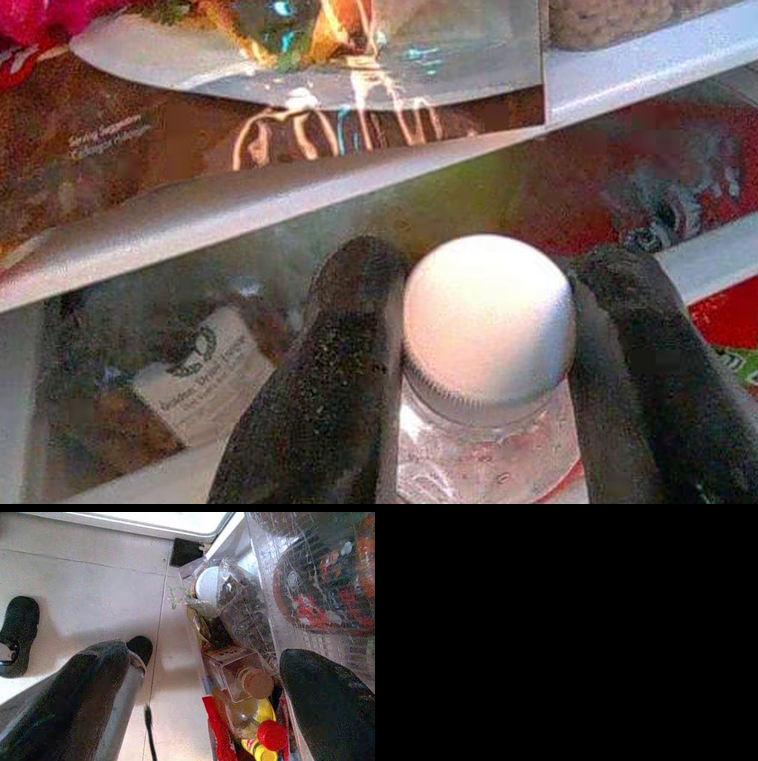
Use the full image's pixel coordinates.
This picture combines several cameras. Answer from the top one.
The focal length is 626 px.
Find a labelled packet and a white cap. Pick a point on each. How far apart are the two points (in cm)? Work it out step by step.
Labelled packet: at (199, 375), depth ≈ 23.1 cm
White cap: at (487, 321), depth ≈ 9.0 cm
Offset across the image ≈ 10.3 cm
Depth offset = 23.1 - 9.0 = 14.1 cm
Total distance = √(offset across the image² + depth offset²) = √(10.3² + 14.1²) = 17.5 cm
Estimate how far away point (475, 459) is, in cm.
10.2
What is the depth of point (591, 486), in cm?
8.3
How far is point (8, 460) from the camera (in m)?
0.193
